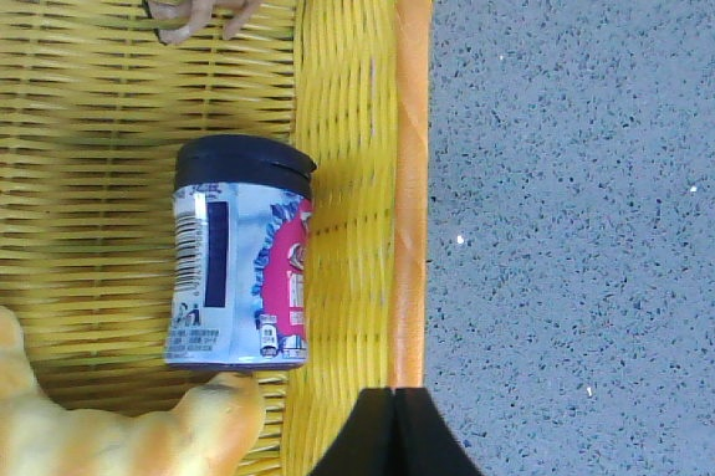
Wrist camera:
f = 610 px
[request] Quick check: width of the jar at (239, 266)?
[A] 2.0 centimetres
[B] 4.3 centimetres
[C] 9.1 centimetres
[reply] B
[request] Estimate the camera's range to the croissant at (113, 466).
[A] 19.6 centimetres
[B] 75.2 centimetres
[C] 38.4 centimetres
[reply] A
[request] distance from camera to the jar at (239, 266)?
[A] 20.4 centimetres
[B] 9.6 centimetres
[reply] A
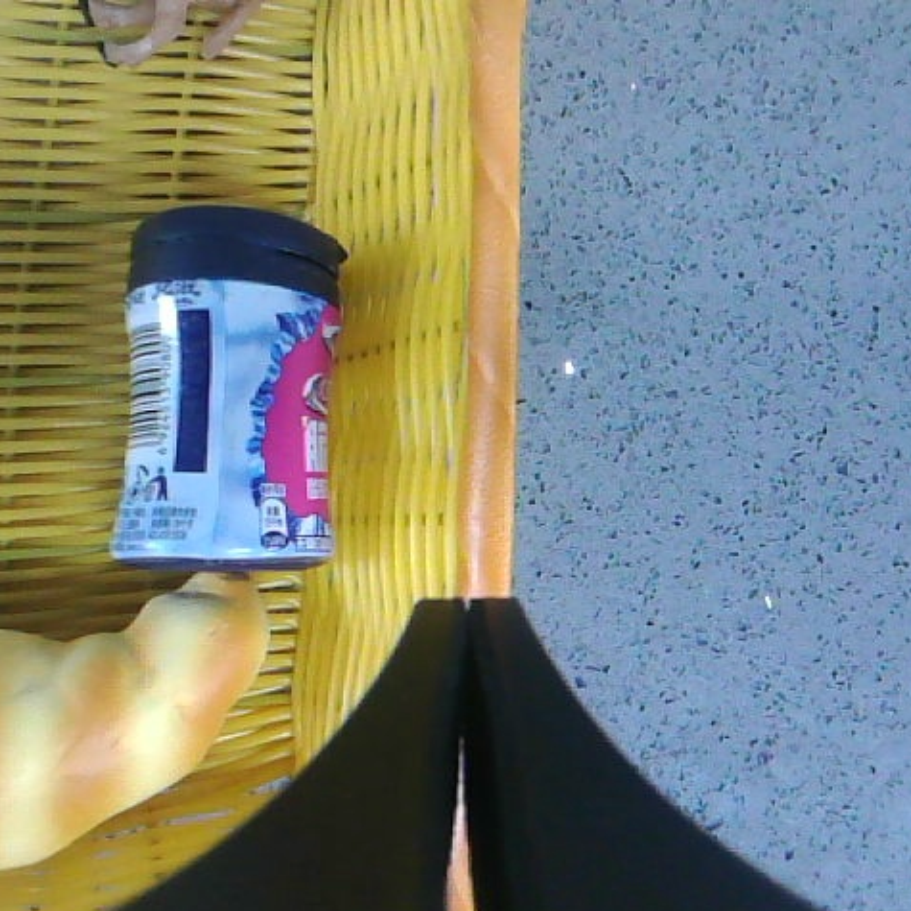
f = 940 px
[request] Quick check: width of the dark-lidded can at (234, 411)?
[A] 36.7 centimetres
[B] 8.8 centimetres
[C] 4.3 centimetres
[D] 17.9 centimetres
[reply] C
[request] Estimate the camera's range to the yellow basket at (493, 288).
[A] 97.8 centimetres
[B] 212.3 centimetres
[C] 45.0 centimetres
[D] 20.7 centimetres
[reply] D
[request] distance from camera to the dark-lidded can at (234, 411)?
[A] 31.4 centimetres
[B] 20.4 centimetres
[reply] B
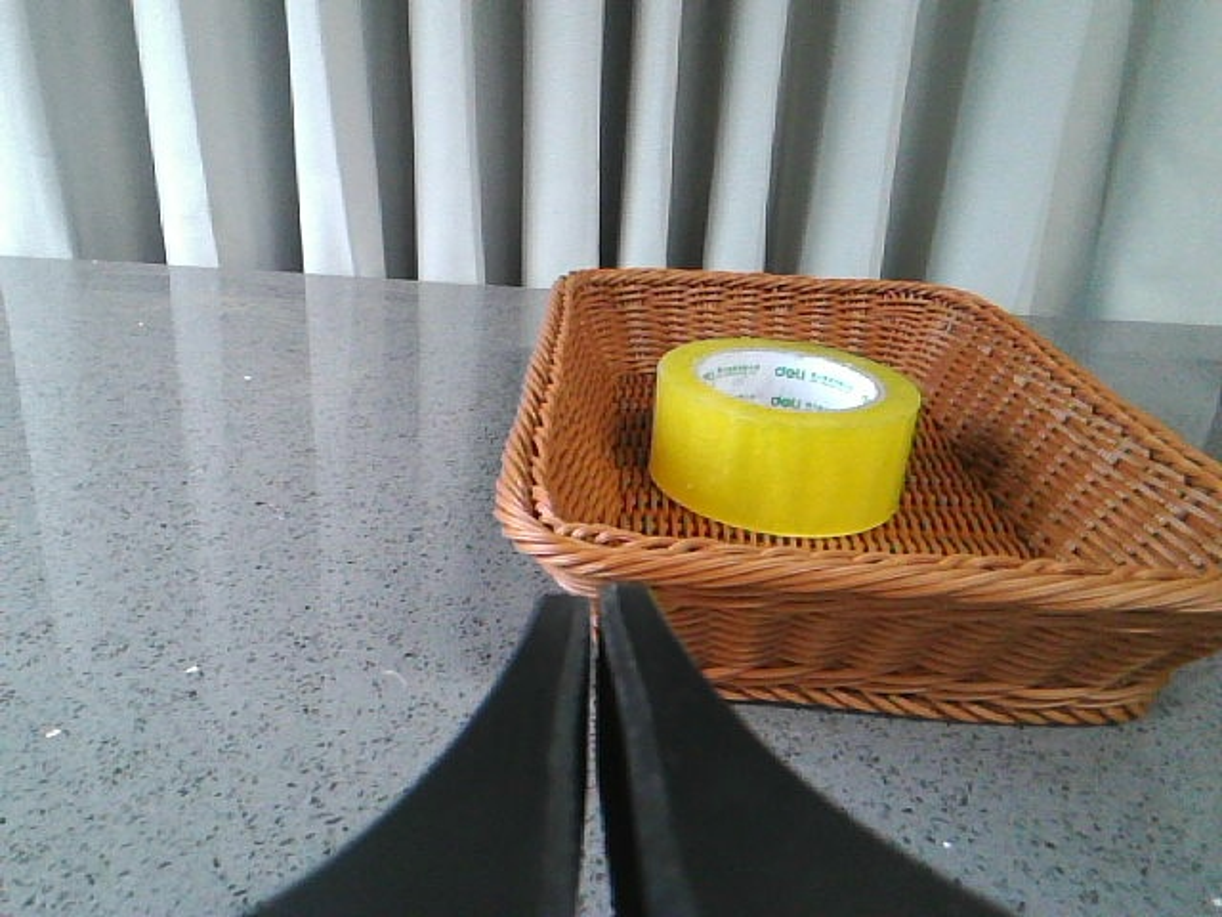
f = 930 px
[request] Quick check: width of the tape at (783, 436)?
[A] 31.6 centimetres
[B] 6.1 centimetres
[C] 10.5 centimetres
[D] 18.2 centimetres
[reply] C
[request] Estimate the camera's range to the tape at (783, 436).
[A] 115.3 centimetres
[B] 208.0 centimetres
[C] 35.4 centimetres
[D] 63.9 centimetres
[reply] C
